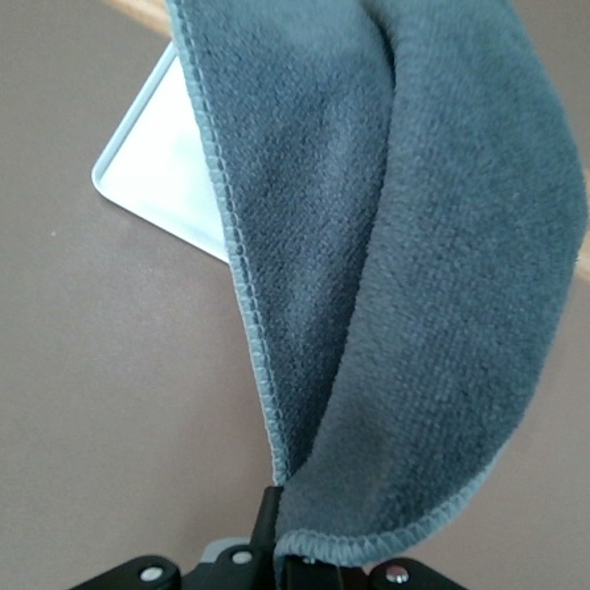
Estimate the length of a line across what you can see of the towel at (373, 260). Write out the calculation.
Real span: about 9.4 cm
Edge pixels: (236, 288), (585, 218)
Span in the image = sqrt((585 - 236)^2 + (288 - 218)^2) = 356 px
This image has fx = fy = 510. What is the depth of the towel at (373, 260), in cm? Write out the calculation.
Depth = focal length * real span / span in the image = 510 * 9.4 / 356 = 13.5 cm
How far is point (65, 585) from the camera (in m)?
0.243
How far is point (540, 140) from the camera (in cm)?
13.5
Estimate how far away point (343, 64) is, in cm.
14.8
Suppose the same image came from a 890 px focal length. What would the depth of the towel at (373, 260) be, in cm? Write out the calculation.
Depth = focal length * real span / span in the image = 890 * 9.4 / 356 = 23.5 cm
